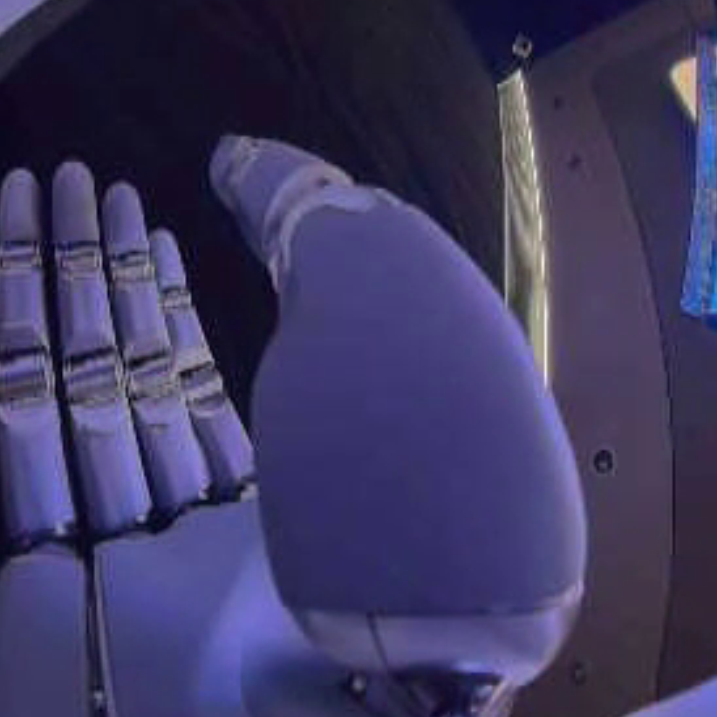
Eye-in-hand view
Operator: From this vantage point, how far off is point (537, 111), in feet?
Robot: 7.0 ft.
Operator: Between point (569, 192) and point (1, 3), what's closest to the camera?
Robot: Point (1, 3).
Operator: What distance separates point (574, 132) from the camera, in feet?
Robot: 6.1 ft.
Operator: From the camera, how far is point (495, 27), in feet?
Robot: 6.9 ft.
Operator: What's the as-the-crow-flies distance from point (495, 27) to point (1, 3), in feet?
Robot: 9.8 ft.
